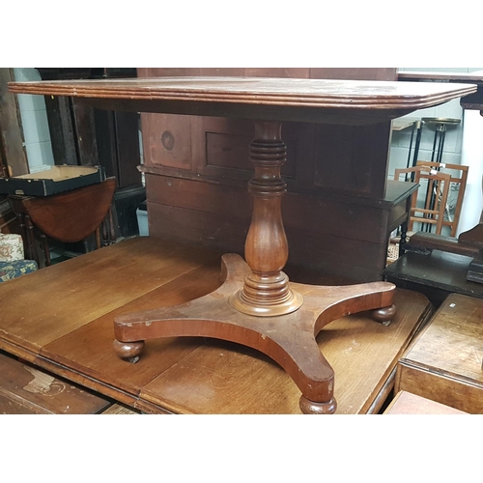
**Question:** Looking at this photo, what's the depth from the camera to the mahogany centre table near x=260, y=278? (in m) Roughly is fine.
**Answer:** ~2.00 m

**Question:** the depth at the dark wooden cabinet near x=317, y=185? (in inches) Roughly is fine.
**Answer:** ~96 in

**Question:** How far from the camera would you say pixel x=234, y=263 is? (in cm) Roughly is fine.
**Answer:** ~231 cm

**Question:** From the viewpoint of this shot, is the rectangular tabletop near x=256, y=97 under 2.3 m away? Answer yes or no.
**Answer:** Yes

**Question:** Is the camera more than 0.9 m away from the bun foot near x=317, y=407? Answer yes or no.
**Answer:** Yes

